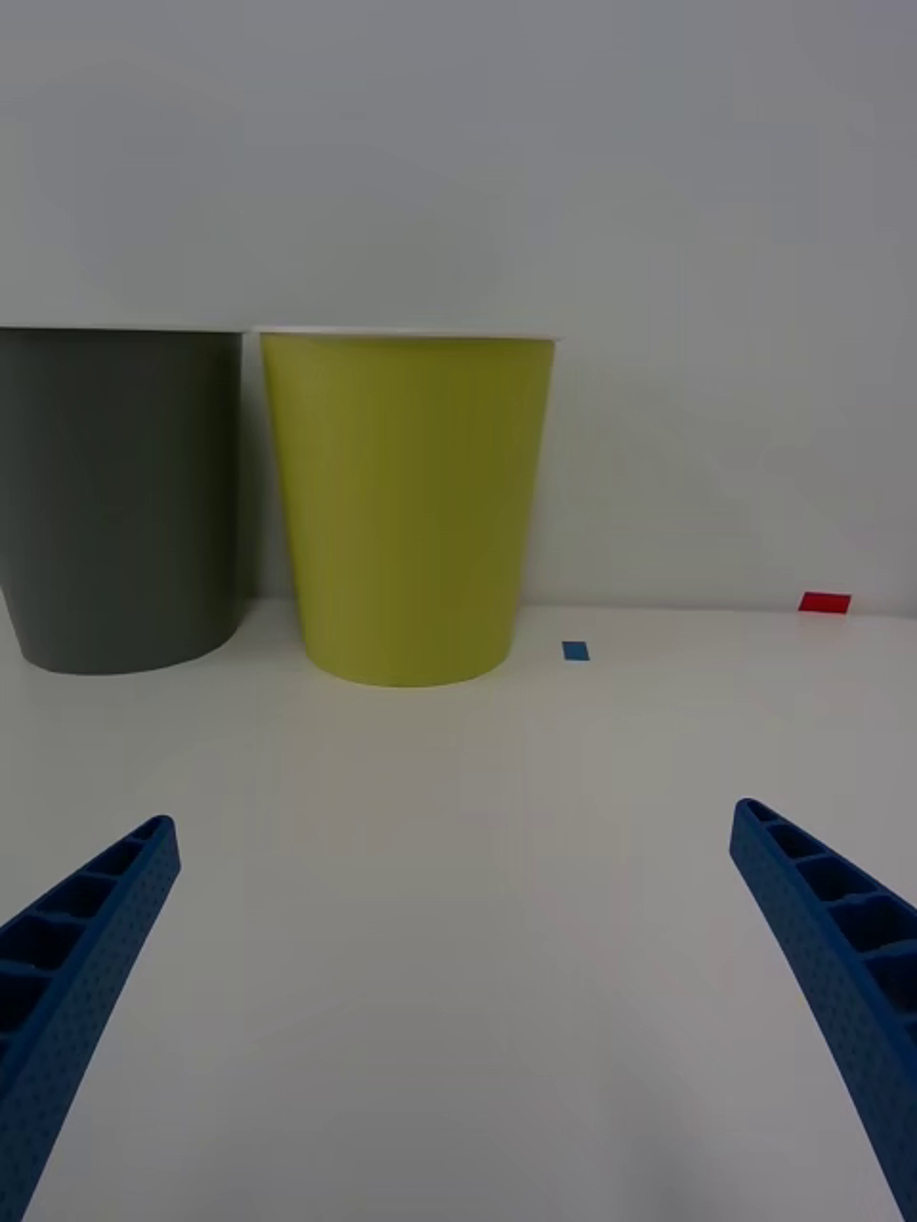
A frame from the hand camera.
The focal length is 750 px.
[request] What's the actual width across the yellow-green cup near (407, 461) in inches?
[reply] 6.4
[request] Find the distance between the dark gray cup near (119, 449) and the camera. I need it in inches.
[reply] 18.1
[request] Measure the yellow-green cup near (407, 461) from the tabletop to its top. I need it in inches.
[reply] 8.8
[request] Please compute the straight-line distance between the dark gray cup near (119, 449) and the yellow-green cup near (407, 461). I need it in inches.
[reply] 7.1
